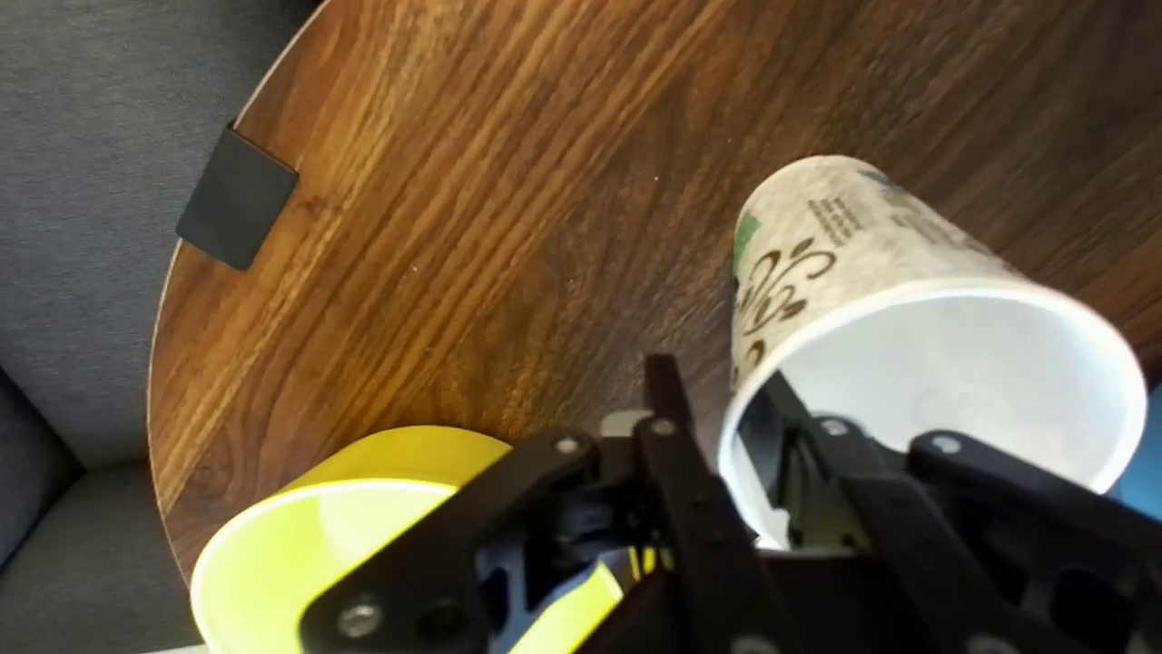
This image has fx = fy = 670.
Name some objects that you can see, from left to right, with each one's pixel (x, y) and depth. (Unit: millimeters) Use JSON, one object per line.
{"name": "gray sofa", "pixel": [112, 112], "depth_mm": 897}
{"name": "black square piece", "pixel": [241, 189], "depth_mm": 243}
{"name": "yellow cup", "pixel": [252, 583], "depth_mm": 291}

